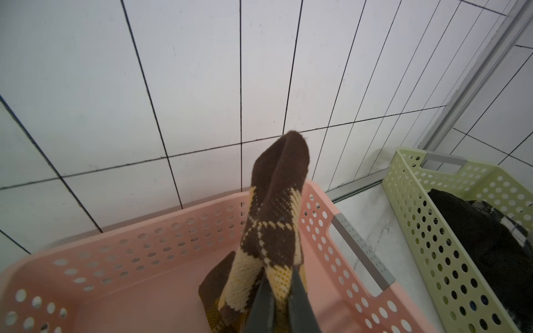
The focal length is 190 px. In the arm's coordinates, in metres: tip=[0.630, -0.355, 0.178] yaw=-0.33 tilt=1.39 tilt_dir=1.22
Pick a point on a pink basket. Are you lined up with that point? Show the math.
Pink basket: at (121, 280)
Where the gripper would land if lowered vertically: (275, 272)
Offset right in the image ≈ -0.148 m
Offset up in the image ≈ 0.044 m, after correcting for the viewing angle (in raw pixels, the point is below the landing spot)
Image right, in the arm's axes = (cos(yaw), sin(yaw)) = (cos(-0.33), sin(-0.33)) = (0.946, -0.324)
Image up, in the arm's axes = (-sin(yaw), cos(yaw)) = (0.324, 0.946)
Move = offset right · image right + offset up · image up = -0.148 · (0.946, -0.324) + 0.044 · (0.324, 0.946) = (-0.126, 0.090) m
New position = tip + move = (0.630, -0.355) + (-0.126, 0.090) = (0.504, -0.265) m
Distance to move = √((-0.126)² + 0.090²) = 0.155 m
Lined up (within 0.02 m)? 0.155 ≥ 0.02, so no
